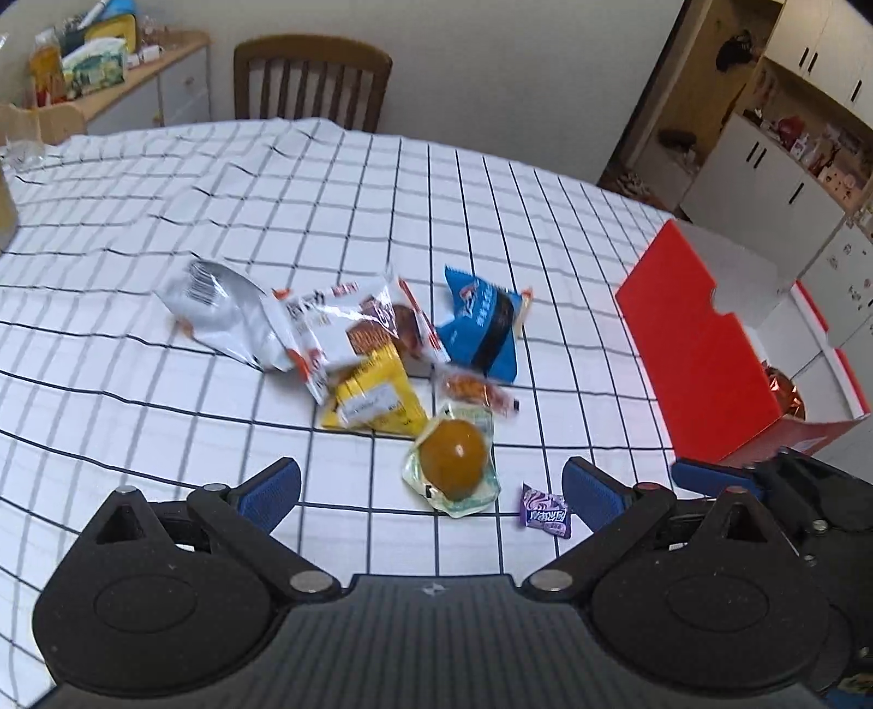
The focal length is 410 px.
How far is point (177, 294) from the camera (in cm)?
22.2
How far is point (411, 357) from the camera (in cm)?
23.8
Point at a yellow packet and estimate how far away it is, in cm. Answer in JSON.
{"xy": [377, 397], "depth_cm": 21.8}
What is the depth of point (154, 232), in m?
0.29
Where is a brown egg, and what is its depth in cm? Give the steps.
Position in the image: (453, 454)
Edge pixels: (431, 484), (480, 432)
Size in pixels = √((480 − 431)² + (484 − 432)²) = 71 px
True size ≈ 3.9 cm
Distance = focal length × true size / size in pixels = 410 × 3.9 / 71 = 22.5 cm
